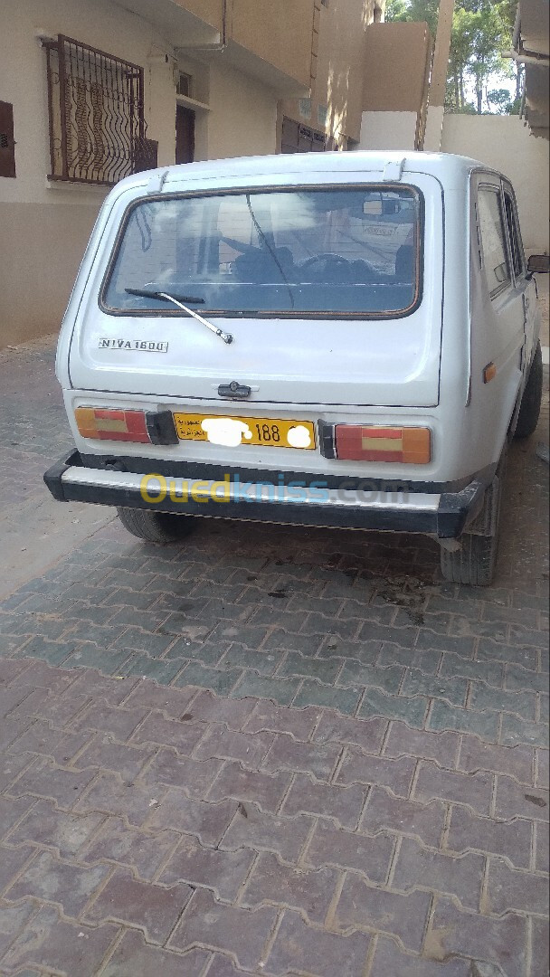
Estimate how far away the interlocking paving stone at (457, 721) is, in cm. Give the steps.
Edge pixels: (426, 721), (497, 735)
Physical size ≈ 26.2 cm
Size in pixels = √((497 - 426)² + (735 - 721)²) = 72 px
Focal length ≈ 780 px
Distance from the camera = focal length × physical size / size in pixels = 780 × 26.2 / 72 = 283.8 cm
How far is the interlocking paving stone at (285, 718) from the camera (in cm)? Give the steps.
Edge pixels: (244, 716), (317, 725)
Physical size ≈ 26.9 cm
Size in pixels = √((317 - 244)² + (725 - 716)²) = 74 px
Distance from the camera = focal length × physical size / size in pixels = 780 × 26.9 / 74 = 283.5 cm
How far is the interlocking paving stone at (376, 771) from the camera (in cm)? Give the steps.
Edge pixels: (338, 767), (415, 777)
Physical size ≈ 25.9 cm
Size in pixels = √((415 - 338)² + (777 - 767)²) = 78 px
Distance from the camera = focal length × physical size / size in pixels = 780 × 25.9 / 78 = 259.0 cm
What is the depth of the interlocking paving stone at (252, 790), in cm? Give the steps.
Edge pixels: (212, 788), (283, 788)
Physical size ≈ 23.2 cm
Size in pixels = 283 - 212 = 71 px
Distance from the camera = focal length × physical size / size in pixels = 780 × 23.2 / 71 = 254.9 cm
